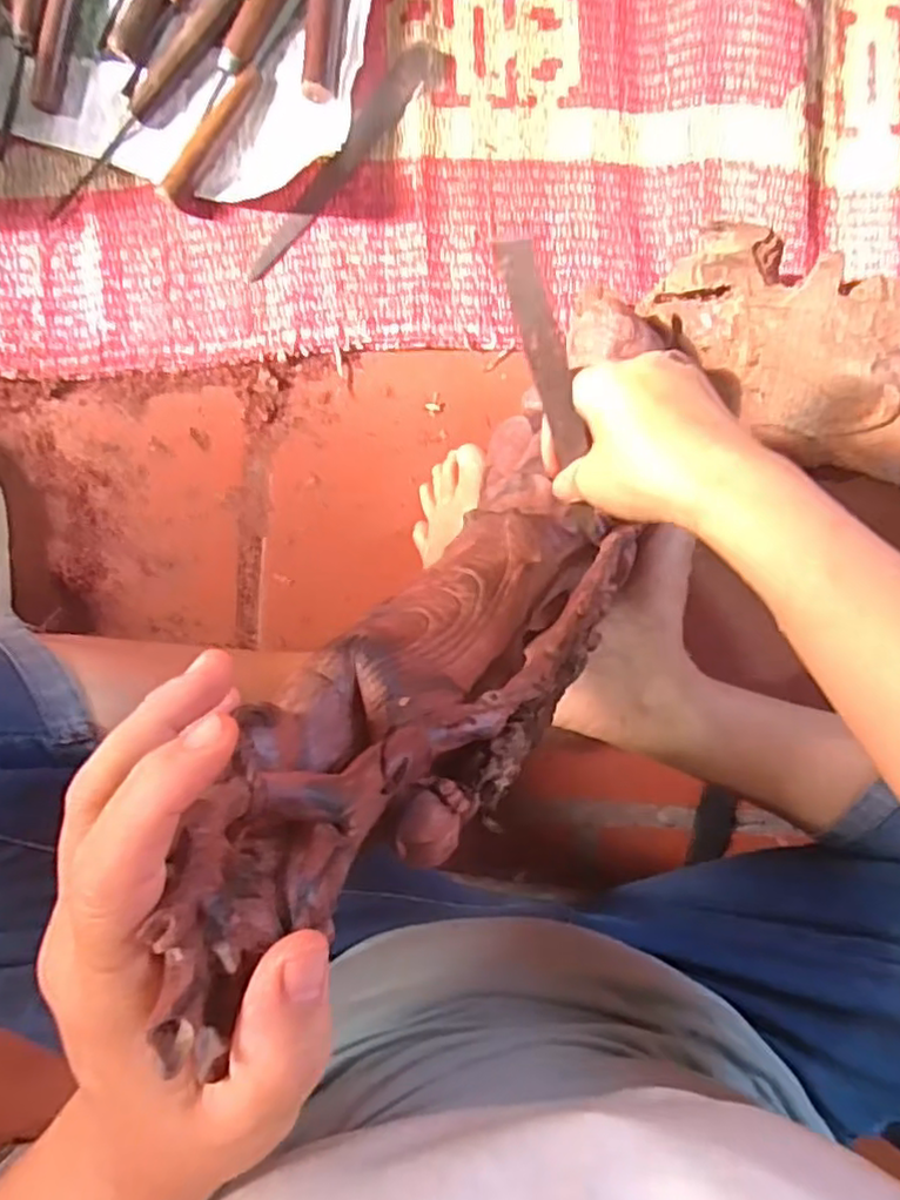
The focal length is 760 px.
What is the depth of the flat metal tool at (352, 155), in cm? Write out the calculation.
Opposite edges: (445, 55), (250, 274)
Physical size across the view ≈ 20.3 cm
Apparent size = √((445 - 250)² + (274 - 55)²) = 293 px
Depth = focal length × physical size / apparent size = 760 × 20.3 / 293 = 52.7 cm
